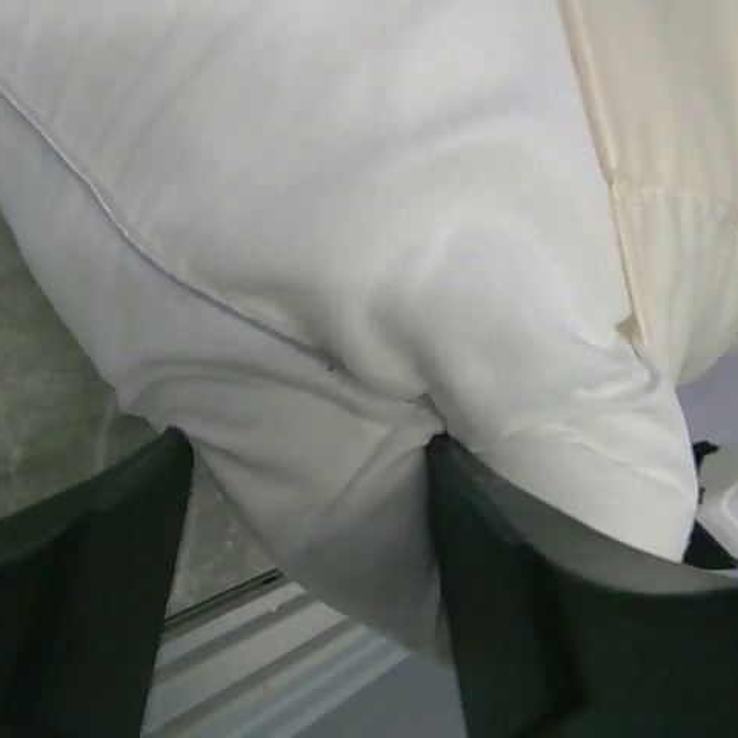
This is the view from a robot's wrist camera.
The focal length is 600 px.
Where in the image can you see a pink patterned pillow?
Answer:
I can't see the pink patterned pillow here.
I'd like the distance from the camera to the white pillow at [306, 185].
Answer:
It's about 137 mm away.
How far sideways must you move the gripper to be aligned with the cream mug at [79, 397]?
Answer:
I don't see any cream mug in this image.
